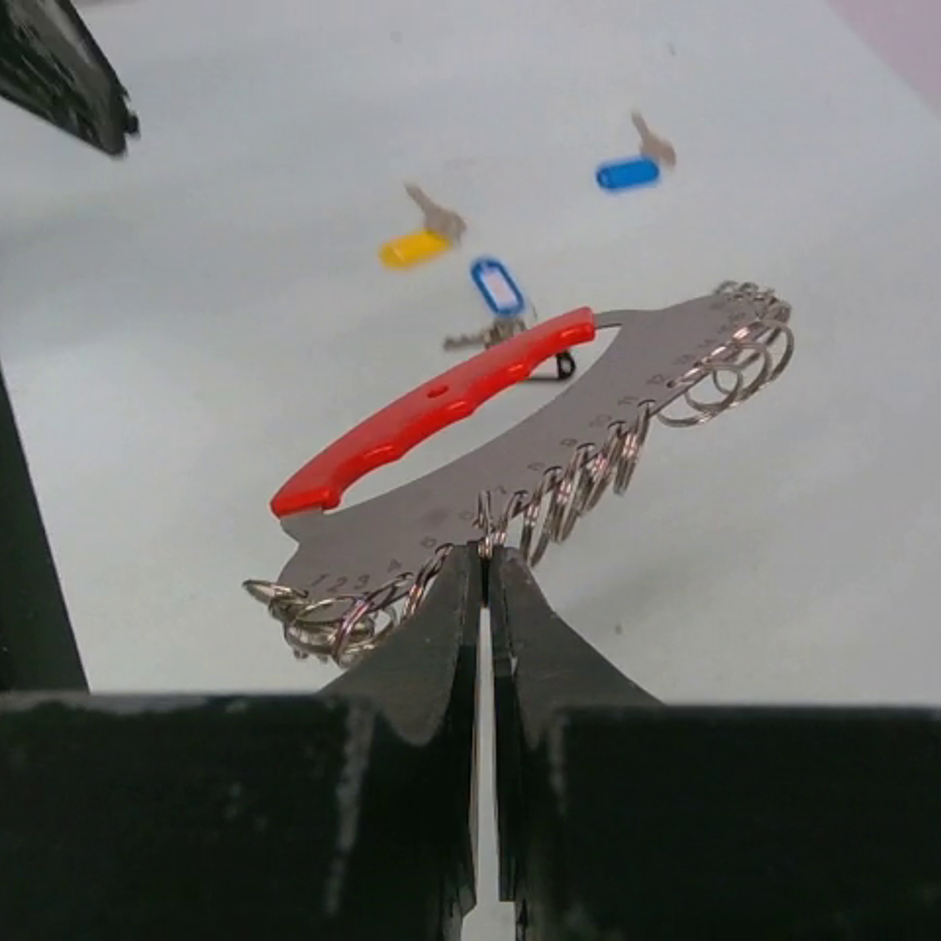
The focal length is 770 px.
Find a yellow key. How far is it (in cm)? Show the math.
Location: (420, 246)
Endpoints: (381, 259), (442, 239)
Size in pixels = sqrt((442 - 381)**2 + (259 - 239)**2) = 64 px
True size ~ 4.2 cm
Depth = focal length * true size / size in pixels = 770 * 4.2 / 64 = 50.5 cm
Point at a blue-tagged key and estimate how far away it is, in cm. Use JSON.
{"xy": [638, 171], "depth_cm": 54.1}
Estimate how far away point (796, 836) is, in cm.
3.1
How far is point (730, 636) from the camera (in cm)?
40.0
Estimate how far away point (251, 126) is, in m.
0.528
